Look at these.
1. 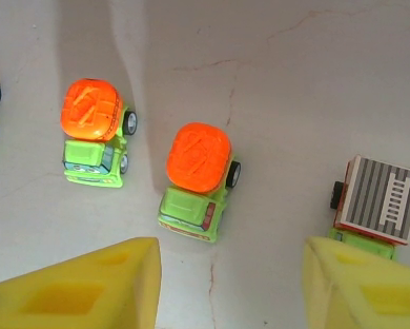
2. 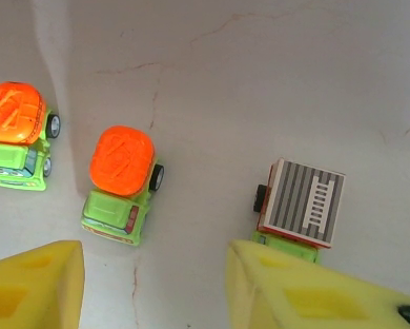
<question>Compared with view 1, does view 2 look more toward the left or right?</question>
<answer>right</answer>
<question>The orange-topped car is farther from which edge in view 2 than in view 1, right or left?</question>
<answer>right</answer>
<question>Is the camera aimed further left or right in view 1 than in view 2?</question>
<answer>left</answer>
